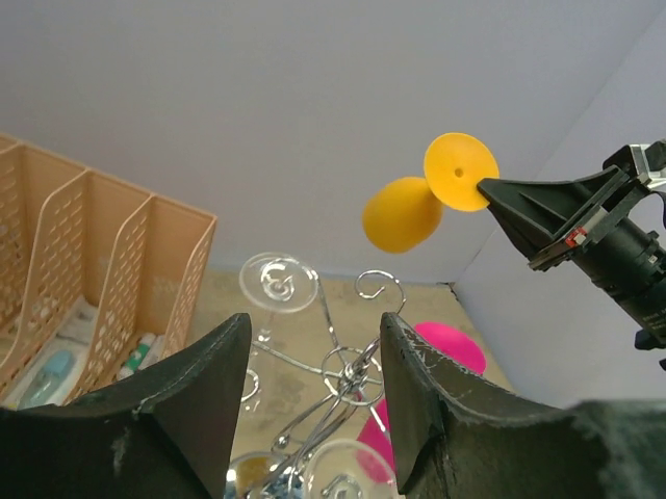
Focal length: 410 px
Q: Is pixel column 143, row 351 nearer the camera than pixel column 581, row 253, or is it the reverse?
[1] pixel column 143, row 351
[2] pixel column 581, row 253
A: 2
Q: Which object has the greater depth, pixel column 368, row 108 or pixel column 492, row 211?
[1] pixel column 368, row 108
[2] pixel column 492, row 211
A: 1
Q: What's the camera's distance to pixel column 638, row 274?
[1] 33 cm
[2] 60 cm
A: 1
